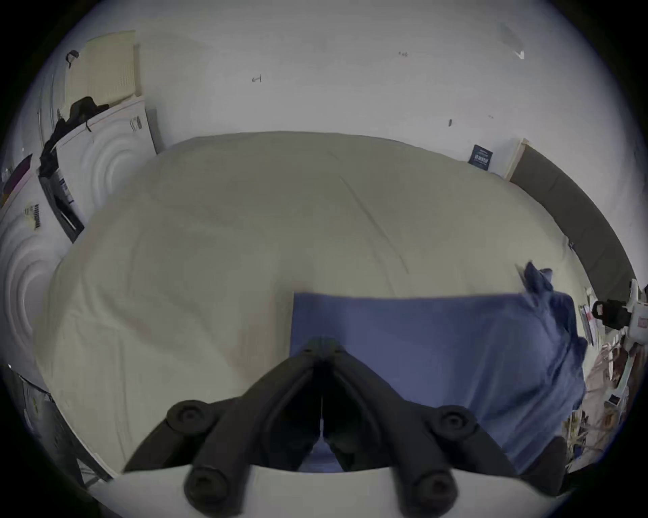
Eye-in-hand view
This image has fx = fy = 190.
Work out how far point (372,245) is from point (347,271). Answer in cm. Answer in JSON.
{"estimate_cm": 6.5}

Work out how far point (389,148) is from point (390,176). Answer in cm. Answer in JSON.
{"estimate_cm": 34.3}

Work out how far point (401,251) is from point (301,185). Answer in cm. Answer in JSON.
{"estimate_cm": 23.5}

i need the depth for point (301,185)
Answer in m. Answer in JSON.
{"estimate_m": 0.371}

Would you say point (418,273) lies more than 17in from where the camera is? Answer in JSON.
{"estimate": false}

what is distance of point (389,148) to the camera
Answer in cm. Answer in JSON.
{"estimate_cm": 67.7}

